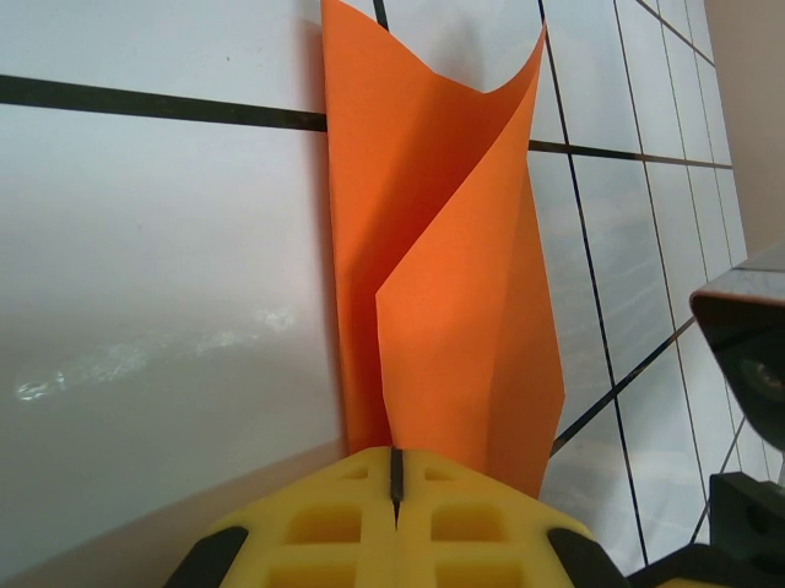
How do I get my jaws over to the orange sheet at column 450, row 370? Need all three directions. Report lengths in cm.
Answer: 1 right, 1 up, 3 forward
